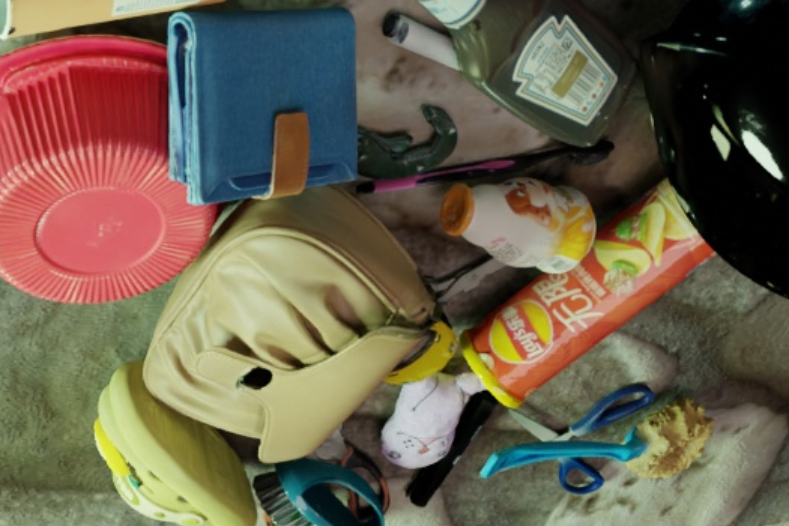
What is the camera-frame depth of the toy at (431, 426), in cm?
108.8
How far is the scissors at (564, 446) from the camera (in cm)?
119.4
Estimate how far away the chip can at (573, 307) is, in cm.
102.2
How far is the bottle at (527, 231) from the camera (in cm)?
95.2
